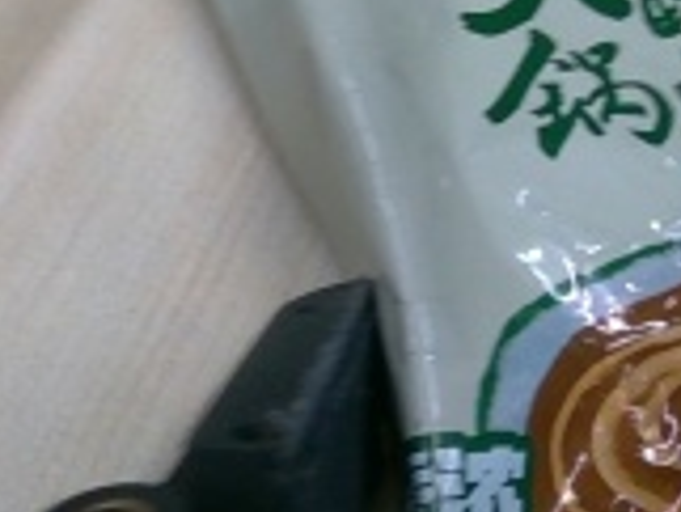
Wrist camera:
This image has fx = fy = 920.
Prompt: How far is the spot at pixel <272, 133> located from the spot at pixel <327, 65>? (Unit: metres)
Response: 0.032 m

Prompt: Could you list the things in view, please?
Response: A pale printed package, a dark gripper finger and a light wood-grain surface are in view.

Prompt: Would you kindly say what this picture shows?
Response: It shows a close-up of a dark gripper finger beside a pale plastic food package with green Chinese characters on a light wood-grain surface.

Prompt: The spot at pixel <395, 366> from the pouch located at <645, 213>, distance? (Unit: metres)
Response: 0.039 m

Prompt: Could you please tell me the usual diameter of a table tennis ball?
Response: About 40 millimetres.

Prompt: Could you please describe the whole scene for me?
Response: A pale, shiny plastic package with green Chinese lettering and a picture of brown sauce or food lies on a light wood-grain surface. A dark gripper finger reaches in from the bottom and touches or nearly touches the package's left edge. The view is close up and somewhat blurry.

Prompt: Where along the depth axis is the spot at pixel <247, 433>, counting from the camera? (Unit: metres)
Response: 0.067 m

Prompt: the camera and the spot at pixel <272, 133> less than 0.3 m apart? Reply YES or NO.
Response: YES

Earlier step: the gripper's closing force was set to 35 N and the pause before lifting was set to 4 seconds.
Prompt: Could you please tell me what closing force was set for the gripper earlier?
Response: The closing force was set to 35 N.

